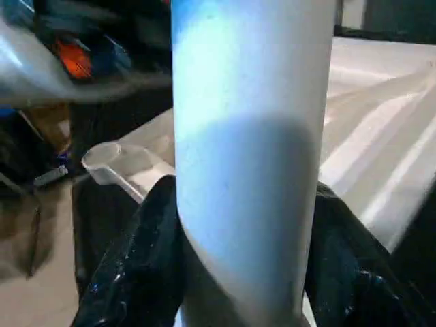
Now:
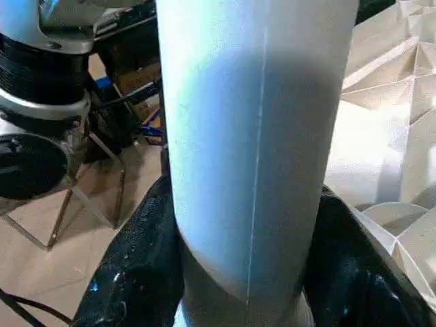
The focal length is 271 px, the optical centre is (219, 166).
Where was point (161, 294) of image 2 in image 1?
on the gripper
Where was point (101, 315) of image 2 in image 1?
on the gripper
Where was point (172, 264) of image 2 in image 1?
on the gripper
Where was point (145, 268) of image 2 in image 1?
on the gripper
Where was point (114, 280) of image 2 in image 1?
on the gripper
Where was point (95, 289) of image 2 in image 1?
on the gripper
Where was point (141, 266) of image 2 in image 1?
on the gripper
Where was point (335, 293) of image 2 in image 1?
on the gripper
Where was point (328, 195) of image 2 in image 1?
on the gripper
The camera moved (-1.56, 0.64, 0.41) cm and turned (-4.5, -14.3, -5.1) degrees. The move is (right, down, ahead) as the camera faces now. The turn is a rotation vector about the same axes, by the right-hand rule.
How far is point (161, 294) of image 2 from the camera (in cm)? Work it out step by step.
Match in image 1: it moves with the camera, so can't triangulate
Depth ≈ 6.4 cm
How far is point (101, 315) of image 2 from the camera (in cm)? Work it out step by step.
Match in image 1: it moves with the camera, so can't triangulate
Depth ≈ 5.4 cm
